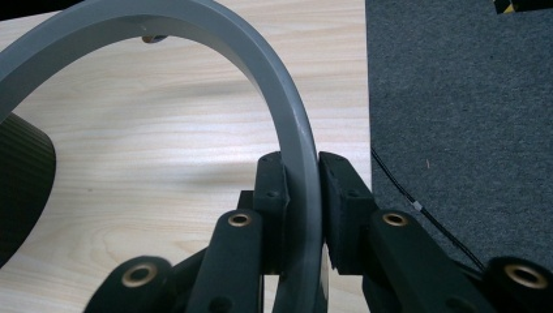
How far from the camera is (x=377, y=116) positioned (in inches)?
37.12

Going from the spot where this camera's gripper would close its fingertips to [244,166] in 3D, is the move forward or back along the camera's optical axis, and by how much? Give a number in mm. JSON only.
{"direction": "forward", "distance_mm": 121}

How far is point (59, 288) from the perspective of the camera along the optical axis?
0.224 m

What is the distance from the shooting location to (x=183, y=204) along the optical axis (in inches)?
9.12

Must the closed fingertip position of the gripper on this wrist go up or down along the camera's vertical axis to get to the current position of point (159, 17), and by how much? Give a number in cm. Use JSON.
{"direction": "up", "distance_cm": 7.8}

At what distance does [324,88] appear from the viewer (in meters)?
0.251

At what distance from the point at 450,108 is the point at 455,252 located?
441mm

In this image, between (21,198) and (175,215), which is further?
(21,198)

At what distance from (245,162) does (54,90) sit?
0.293 metres

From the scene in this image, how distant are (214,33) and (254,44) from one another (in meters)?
0.025

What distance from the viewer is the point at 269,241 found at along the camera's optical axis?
3.05 inches

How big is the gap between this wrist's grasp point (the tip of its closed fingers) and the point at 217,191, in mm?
131

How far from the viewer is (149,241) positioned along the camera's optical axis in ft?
0.734

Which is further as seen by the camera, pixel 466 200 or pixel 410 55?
pixel 410 55

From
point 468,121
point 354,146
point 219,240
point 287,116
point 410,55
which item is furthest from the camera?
point 410,55

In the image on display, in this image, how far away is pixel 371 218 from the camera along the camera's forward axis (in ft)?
0.236

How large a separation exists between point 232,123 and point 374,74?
898mm

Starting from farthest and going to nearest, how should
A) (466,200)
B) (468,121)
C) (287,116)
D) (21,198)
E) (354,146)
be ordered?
(468,121) > (466,200) > (21,198) > (354,146) > (287,116)

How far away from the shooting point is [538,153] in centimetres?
77.2

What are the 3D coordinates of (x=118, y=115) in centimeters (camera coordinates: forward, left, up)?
(30.1, 16.8, 4.4)

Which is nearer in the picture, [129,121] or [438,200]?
[129,121]

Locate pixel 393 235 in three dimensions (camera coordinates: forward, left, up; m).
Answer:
(0.064, -0.027, -0.018)

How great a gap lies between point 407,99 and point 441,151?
21.0 centimetres

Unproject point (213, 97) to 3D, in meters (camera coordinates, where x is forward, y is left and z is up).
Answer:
(0.279, 0.061, 0.059)

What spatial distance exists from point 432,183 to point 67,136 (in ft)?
2.796

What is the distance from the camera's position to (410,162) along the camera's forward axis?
851mm

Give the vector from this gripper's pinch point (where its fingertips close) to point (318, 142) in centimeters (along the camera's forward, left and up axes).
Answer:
(11.5, -2.6, 2.0)
